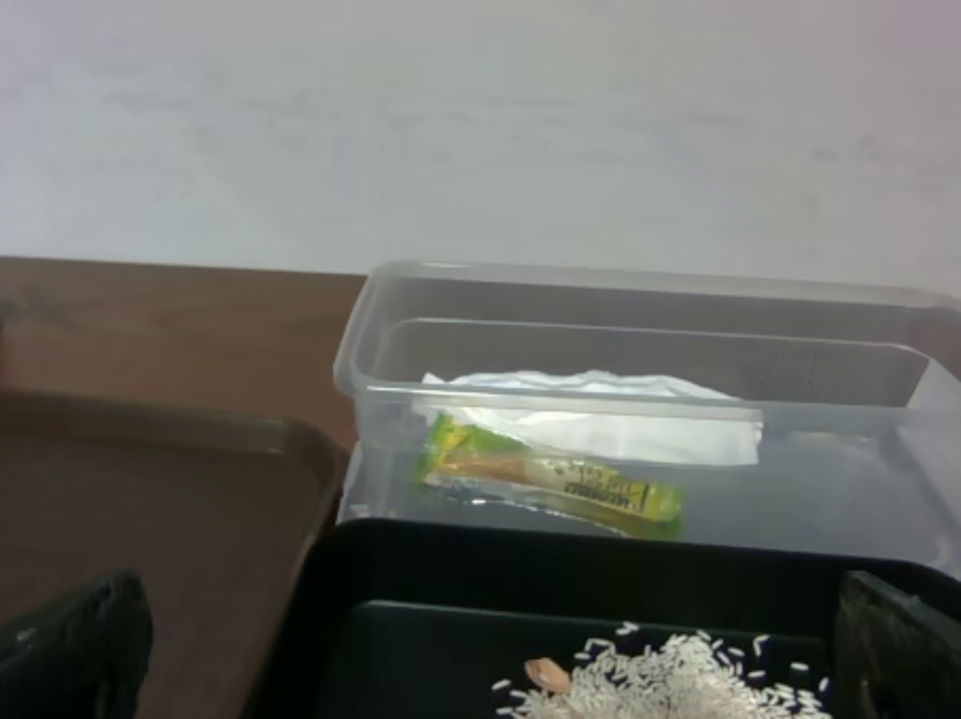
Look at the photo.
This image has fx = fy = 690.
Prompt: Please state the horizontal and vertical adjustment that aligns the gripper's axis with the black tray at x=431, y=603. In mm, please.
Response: left by 22 mm, down by 146 mm

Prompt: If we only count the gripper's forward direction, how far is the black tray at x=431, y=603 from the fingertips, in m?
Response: approx. 0.164 m

